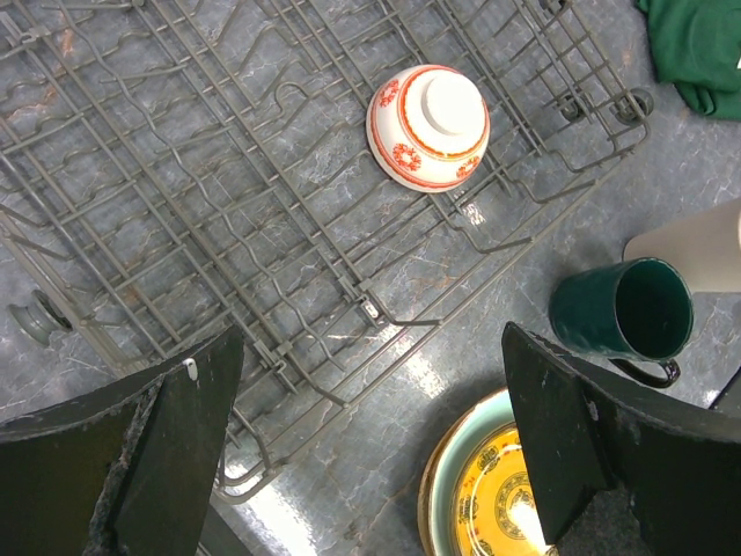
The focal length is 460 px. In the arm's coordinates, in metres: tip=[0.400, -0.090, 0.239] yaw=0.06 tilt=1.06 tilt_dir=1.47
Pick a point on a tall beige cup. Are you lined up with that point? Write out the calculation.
Tall beige cup: pixel (701, 243)
Where the gripper would land, going straight down: (298, 346)
Error right in the image ≈ 0.339 m
Error up in the image ≈ 0.086 m
Image right, in the arm's axes = (cos(yaw), sin(yaw)) = (cos(0.06), sin(0.06)) = (0.998, 0.060)
Image up, in the arm's axes = (-sin(yaw), cos(yaw)) = (-0.060, 0.998)
Move = error right · image right + error up · image up = 0.339 · (0.998, 0.060) + 0.086 · (-0.060, 0.998) = (0.333, 0.106) m
Goal = tip + move = (0.400, -0.090) + (0.333, 0.106) = (0.733, 0.016) m
Length of the move = √(0.333² + 0.106²) = 0.349 m
Lined up (within 0.02 m)? 0.349 ≥ 0.02, so no
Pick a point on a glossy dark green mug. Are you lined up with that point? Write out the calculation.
Glossy dark green mug: pixel (633, 309)
Where the gripper would land, going straight down: (298, 346)
Error right in the image ≈ 0.320 m
Error up in the image ≈ 0.034 m
Image right, in the arm's axes = (cos(yaw), sin(yaw)) = (cos(0.06), sin(0.06)) = (0.998, 0.060)
Image up, in the arm's axes = (-sin(yaw), cos(yaw)) = (-0.060, 0.998)
Move = error right · image right + error up · image up = 0.320 · (0.998, 0.060) + 0.034 · (-0.060, 0.998) = (0.317, 0.053) m
Goal = tip + move = (0.400, -0.090) + (0.317, 0.053) = (0.717, -0.037) m
Length of the move = √(0.317² + 0.053²) = 0.321 m
Lined up (within 0.02 m)? 0.321 ≥ 0.02, so no
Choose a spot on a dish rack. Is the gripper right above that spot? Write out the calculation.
Dish rack: pixel (193, 185)
Where the gripper would land, going straight down: (298, 346)
Error right in the image ≈ -0.085 m
Error up in the image ≈ 0.123 m
Image right, in the arm's axes = (cos(yaw), sin(yaw)) = (cos(0.06), sin(0.06)) = (0.998, 0.060)
Image up, in the arm's axes = (-sin(yaw), cos(yaw)) = (-0.060, 0.998)
Move = error right · image right + error up · image up = -0.085 · (0.998, 0.060) + 0.123 · (-0.060, 0.998) = (-0.092, 0.118) m
Goal = tip + move = (0.400, -0.090) + (-0.092, 0.118) = (0.308, 0.028) m
Length of the move = √((-0.092)² + 0.118²) = 0.150 m
Lined up (within 0.02 m)? 0.150 ≥ 0.02, so no
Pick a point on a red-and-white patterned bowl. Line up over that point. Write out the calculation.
Red-and-white patterned bowl: pixel (428, 116)
Where the gripper would land, going straight down: (298, 346)
Error right in the image ≈ 0.091 m
Error up in the image ≈ 0.178 m
Image right, in the arm's axes = (cos(yaw), sin(yaw)) = (cos(0.06), sin(0.06)) = (0.998, 0.060)
Image up, in the arm's axes = (-sin(yaw), cos(yaw)) = (-0.060, 0.998)
Move = error right · image right + error up · image up = 0.091 · (0.998, 0.060) + 0.178 · (-0.060, 0.998) = (0.080, 0.183) m
Goal = tip + move = (0.400, -0.090) + (0.080, 0.183) = (0.480, 0.093) m
Length of the move = √(0.080² + 0.183²) = 0.200 m
Lined up already (within 0.02 m)? 0.200 ≥ 0.02, so no
